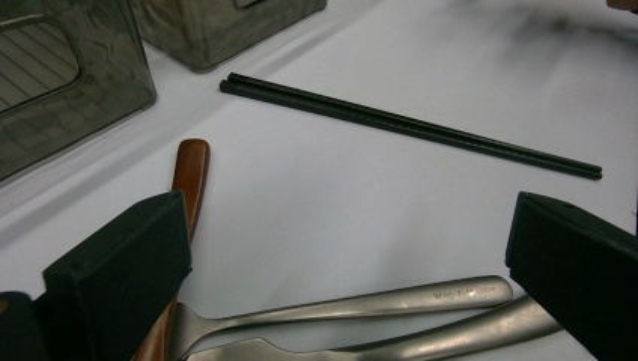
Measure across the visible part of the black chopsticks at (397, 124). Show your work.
Physical size: about 24.4 cm
Edges: (224, 81), (600, 175)
Apparent size = sqrt((600 - 224)^2 + (175 - 81)^2) = 388 px
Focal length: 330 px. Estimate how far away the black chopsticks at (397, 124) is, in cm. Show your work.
Distance from the camera = focal length * physical size / apparent size = 330 * 24.4 / 388 = 20.8 cm
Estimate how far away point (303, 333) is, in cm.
12.9
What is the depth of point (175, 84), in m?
0.211
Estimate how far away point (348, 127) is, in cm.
20.6
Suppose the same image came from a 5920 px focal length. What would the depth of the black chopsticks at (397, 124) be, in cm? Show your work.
Distance from the camera = focal length * physical size / apparent size = 5920 * 24.4 / 388 = 372.3 cm
